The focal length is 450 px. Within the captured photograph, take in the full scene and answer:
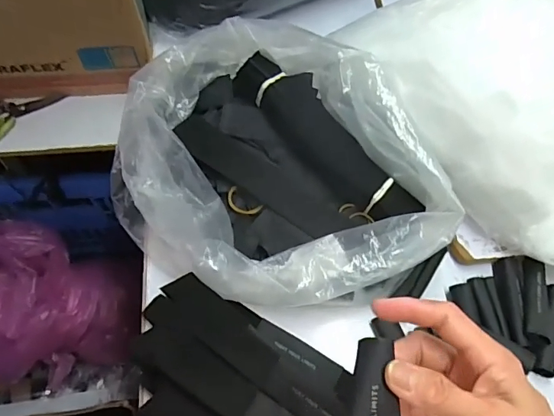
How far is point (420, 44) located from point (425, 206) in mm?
190

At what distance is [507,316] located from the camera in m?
0.499

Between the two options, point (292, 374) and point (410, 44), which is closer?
point (292, 374)

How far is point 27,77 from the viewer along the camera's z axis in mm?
722

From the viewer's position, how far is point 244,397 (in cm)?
43.1

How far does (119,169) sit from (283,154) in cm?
20.6

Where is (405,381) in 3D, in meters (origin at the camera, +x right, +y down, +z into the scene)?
(0.072, 0.096, 0.247)

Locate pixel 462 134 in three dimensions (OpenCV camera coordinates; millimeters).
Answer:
(197, -77, 467)

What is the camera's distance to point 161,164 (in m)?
0.556

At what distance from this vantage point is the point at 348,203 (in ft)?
1.813

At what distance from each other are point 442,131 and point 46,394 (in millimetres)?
1119

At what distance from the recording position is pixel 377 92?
0.489 m

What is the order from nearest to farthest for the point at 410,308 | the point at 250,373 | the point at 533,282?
the point at 410,308 → the point at 250,373 → the point at 533,282

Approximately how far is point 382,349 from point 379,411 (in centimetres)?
3.3

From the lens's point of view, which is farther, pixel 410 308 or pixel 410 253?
pixel 410 253

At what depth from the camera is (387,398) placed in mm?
253

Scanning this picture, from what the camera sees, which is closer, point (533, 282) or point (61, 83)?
point (533, 282)

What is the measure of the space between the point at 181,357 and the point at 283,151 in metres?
0.276

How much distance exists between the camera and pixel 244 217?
57.1 centimetres

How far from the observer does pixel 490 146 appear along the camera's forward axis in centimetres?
44.9

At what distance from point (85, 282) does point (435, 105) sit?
0.914 metres

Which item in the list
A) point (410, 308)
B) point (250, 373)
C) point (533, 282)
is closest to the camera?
point (410, 308)

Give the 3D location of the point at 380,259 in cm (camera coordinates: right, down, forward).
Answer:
(11.0, 5.4, 46.8)
